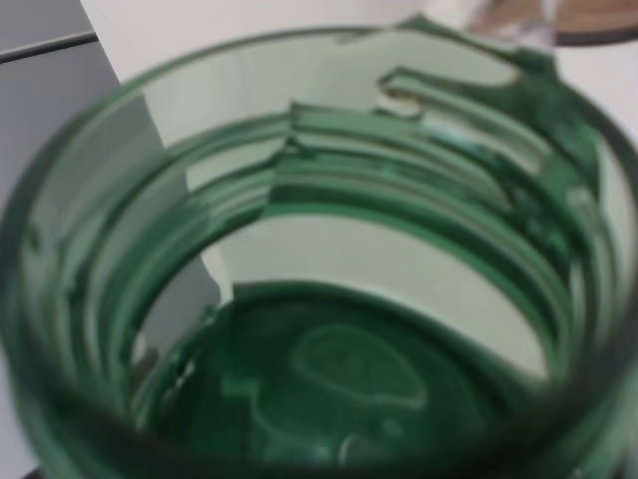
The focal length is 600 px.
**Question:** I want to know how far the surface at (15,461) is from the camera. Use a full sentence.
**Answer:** In this image, the depth of the surface at (15,461) is roughly 40.3cm.

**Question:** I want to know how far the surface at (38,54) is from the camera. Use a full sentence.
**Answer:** In this image, the depth of the surface at (38,54) is roughly 45.0cm.

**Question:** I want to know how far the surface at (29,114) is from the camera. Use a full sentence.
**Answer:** In this image, the depth of the surface at (29,114) is roughly 43.6cm.

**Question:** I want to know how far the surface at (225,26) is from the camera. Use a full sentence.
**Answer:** In this image, the depth of the surface at (225,26) is roughly 28.2cm.

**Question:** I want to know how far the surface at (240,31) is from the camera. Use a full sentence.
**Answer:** In this image, the depth of the surface at (240,31) is roughly 27.6cm.

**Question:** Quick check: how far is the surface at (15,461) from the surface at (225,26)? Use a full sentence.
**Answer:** The segment joining the surface at (15,461) and the surface at (225,26) has a length of 31.5cm.

